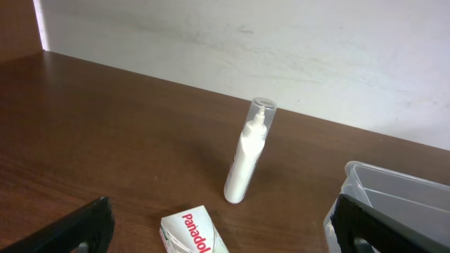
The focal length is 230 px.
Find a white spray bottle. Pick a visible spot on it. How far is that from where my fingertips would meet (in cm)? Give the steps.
Where the fingertips would meet: pixel (223, 207), depth ~ 9.5 cm
White spray bottle: pixel (263, 107), depth ~ 25.6 cm
Forward = object depth - fingertip depth = 25.6 - 9.5 = 16.1 cm
Right of the fingertips ~ 4.2 cm
Down from the fingertips ~ -5.5 cm
Total distance = sqrt(forward**2 + right**2 + down**2) = sqrt(16.1**2 + 4.2**2 + (-5.5)**2) = 17.5 cm
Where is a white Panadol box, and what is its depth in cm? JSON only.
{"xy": [190, 235], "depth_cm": 22.7}
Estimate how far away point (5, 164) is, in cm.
28.7
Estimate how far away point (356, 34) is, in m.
0.52
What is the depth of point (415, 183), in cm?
27.0
